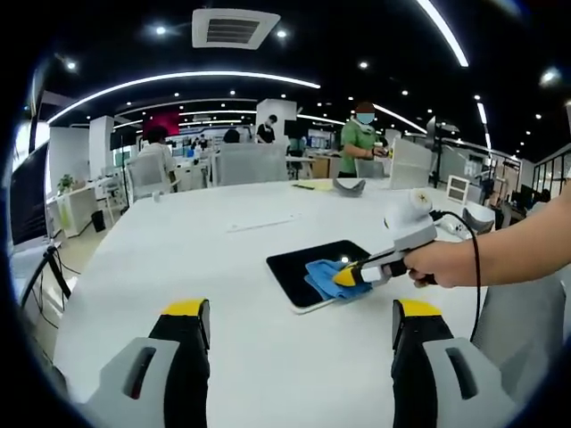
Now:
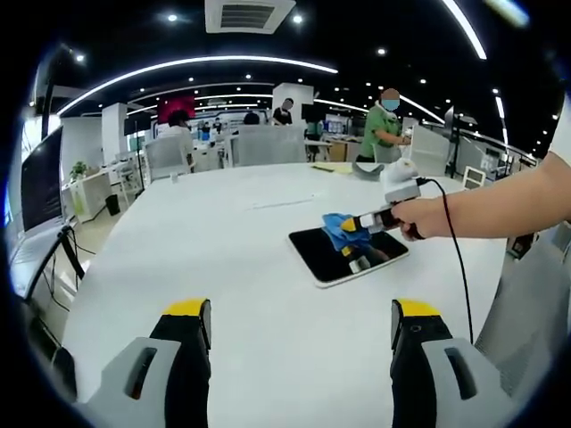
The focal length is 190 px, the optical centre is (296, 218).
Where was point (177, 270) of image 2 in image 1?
[159, 295]
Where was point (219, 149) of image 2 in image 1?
[202, 166]
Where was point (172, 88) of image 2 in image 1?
[159, 103]
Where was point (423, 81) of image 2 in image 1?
[405, 93]
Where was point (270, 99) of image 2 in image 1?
[254, 115]
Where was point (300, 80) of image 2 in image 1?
[283, 96]
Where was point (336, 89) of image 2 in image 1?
[319, 104]
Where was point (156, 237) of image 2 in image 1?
[139, 260]
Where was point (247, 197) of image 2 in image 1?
[228, 219]
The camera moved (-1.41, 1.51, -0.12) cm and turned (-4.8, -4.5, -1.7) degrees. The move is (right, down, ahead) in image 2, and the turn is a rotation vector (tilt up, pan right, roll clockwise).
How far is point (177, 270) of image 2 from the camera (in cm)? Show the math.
In image 1: (159, 295)
Lens distortion: too large to triangulate
Estimated depth: about 28.6 cm
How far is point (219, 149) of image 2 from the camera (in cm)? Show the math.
In image 1: (202, 166)
Lens distortion: too large to triangulate
Estimated depth: about 250.8 cm
